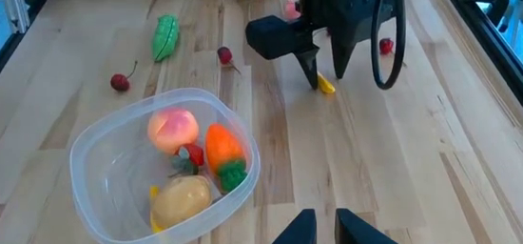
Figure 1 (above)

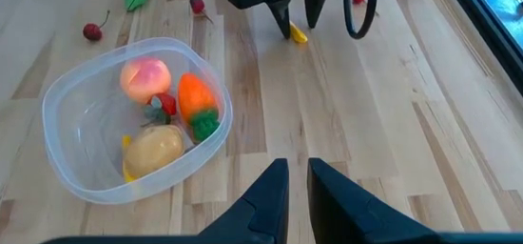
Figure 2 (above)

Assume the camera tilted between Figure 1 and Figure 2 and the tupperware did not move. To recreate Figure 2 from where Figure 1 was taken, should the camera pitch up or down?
down
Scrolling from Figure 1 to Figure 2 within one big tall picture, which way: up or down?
down
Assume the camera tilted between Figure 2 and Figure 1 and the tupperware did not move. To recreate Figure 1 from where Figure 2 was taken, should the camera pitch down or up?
up
